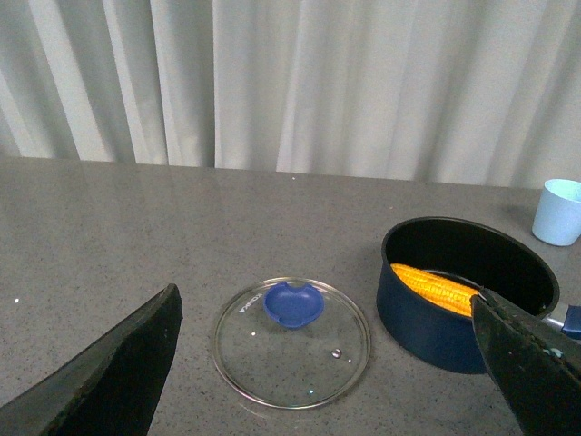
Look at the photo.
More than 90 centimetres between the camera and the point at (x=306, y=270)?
no
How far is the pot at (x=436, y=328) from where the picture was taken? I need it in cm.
33.5 centimetres.
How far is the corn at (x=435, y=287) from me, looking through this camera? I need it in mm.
Looks like 370 millimetres.
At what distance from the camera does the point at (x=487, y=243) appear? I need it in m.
Roughly 0.430 metres.
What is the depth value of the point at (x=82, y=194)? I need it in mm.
Depth: 670 millimetres.
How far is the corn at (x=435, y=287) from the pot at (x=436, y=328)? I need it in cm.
About 4.9 centimetres.
